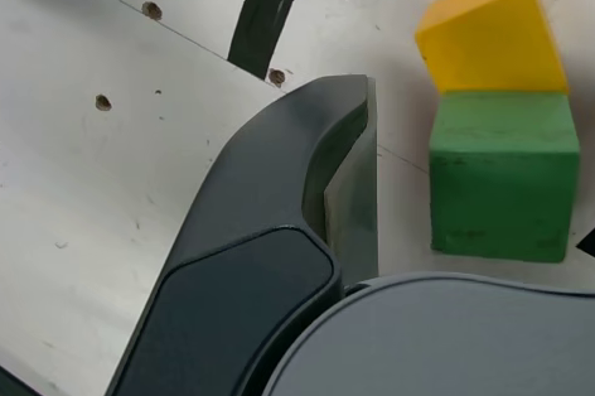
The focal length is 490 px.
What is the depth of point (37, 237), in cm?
33.9
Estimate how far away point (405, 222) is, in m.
0.255
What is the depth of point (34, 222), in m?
0.330
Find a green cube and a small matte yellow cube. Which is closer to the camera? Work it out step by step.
Green cube: at (475, 151), depth ≈ 13.2 cm
Small matte yellow cube: at (483, 38), depth ≈ 15.7 cm
Comparison: 13.2 < 15.7
Closer to the camera: green cube
